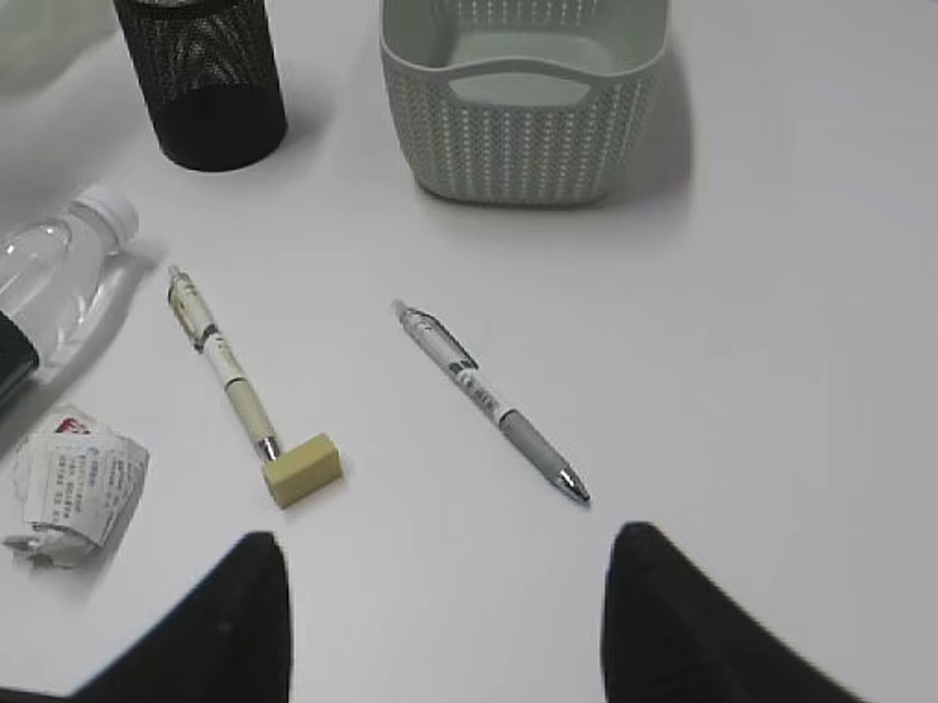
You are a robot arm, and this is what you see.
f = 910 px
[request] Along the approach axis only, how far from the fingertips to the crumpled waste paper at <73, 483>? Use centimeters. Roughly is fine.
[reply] 22 cm.
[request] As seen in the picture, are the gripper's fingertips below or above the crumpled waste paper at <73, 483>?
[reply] Below.
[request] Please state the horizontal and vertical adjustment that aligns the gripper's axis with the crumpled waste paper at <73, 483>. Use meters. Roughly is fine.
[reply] Left: 0.15 m, then down: 0.10 m.
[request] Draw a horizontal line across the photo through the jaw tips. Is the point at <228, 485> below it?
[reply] No.
